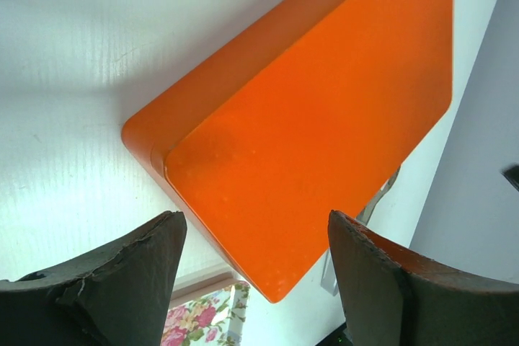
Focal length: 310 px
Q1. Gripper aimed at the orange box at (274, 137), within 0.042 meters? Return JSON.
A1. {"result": true}

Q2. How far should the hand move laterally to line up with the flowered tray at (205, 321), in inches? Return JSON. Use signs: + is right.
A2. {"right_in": -2.2}

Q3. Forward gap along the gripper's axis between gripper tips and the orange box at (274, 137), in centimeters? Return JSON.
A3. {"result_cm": 7.3}

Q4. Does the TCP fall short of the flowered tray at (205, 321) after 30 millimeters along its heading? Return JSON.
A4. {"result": false}

